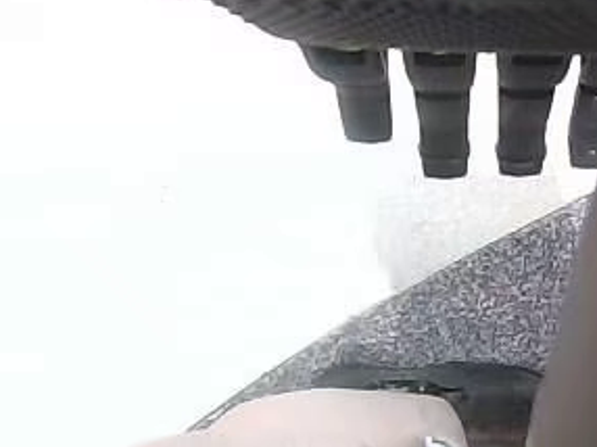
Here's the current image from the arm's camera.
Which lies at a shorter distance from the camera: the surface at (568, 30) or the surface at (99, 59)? Of the surface at (568, 30) and the surface at (99, 59), the shallower in depth is the surface at (568, 30).
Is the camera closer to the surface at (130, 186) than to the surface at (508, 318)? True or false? False.
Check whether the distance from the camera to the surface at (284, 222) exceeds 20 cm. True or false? True.
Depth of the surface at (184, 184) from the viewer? The camera is separated from the surface at (184, 184) by 54.4 cm.
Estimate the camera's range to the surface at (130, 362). From the look of it, the surface at (130, 362) is 53.9 cm from the camera.
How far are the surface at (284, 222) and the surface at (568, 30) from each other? The distance separating the surface at (284, 222) and the surface at (568, 30) is roughly 46.1 cm.
